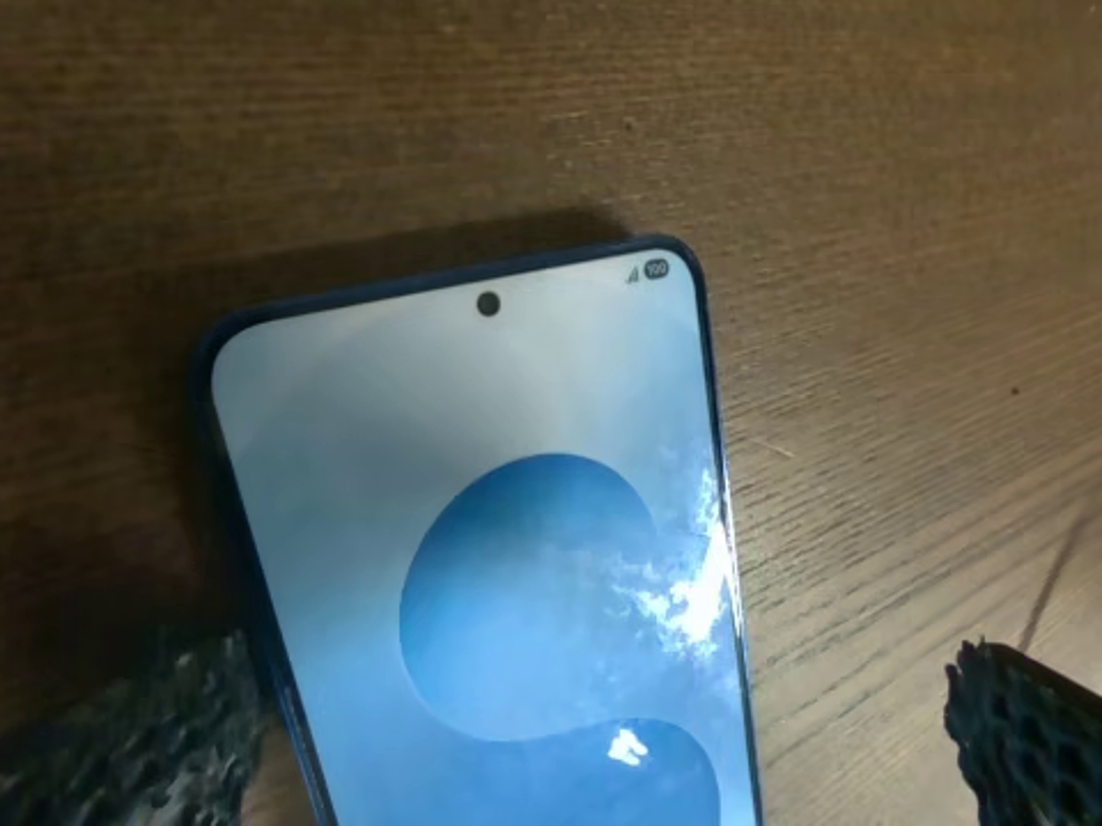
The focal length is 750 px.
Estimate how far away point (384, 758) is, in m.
0.10
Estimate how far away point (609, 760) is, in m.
0.12
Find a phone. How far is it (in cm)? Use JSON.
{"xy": [460, 416], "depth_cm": 9.8}
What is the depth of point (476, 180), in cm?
11.0
